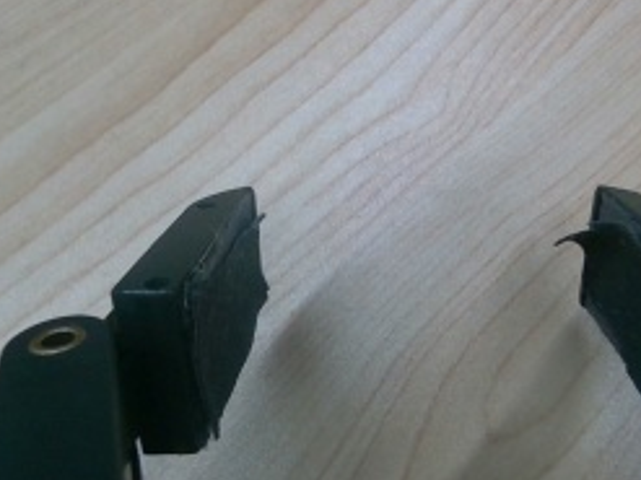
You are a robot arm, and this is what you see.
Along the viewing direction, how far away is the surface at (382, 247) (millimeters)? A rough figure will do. 121
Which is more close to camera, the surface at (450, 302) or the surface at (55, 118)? surface at (450, 302)
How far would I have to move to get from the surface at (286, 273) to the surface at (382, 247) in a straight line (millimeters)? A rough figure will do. 21
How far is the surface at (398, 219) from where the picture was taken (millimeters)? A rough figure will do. 123
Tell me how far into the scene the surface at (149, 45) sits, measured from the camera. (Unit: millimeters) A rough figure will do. 158
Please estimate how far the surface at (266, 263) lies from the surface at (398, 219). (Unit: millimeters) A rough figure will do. 30
